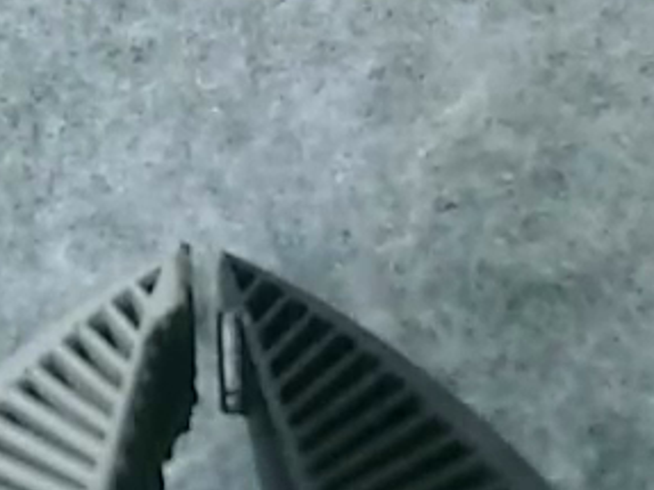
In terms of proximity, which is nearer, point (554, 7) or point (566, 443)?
point (566, 443)

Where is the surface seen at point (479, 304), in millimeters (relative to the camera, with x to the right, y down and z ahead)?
(25, 10, 170)

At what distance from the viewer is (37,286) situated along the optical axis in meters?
0.163

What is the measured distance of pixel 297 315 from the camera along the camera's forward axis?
12.1 centimetres

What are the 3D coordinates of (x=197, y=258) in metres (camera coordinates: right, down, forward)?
(-0.021, 0.002, 0.167)

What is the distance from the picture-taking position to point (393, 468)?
9.5cm

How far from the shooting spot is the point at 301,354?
114 millimetres

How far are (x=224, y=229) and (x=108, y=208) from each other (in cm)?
1.9

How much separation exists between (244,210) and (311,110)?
23 mm

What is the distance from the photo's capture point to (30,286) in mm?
163

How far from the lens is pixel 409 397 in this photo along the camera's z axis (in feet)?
0.337

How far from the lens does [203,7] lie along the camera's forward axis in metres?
0.187

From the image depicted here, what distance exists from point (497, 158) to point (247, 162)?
4.4cm

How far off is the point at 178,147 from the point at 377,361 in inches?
3.08

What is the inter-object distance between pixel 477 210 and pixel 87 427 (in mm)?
93

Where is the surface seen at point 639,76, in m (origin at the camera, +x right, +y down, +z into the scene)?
(0.058, -0.032, 0.191)

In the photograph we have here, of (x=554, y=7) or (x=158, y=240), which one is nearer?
(x=158, y=240)

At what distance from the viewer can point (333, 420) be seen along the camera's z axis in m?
0.102

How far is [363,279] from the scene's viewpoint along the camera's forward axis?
169 millimetres
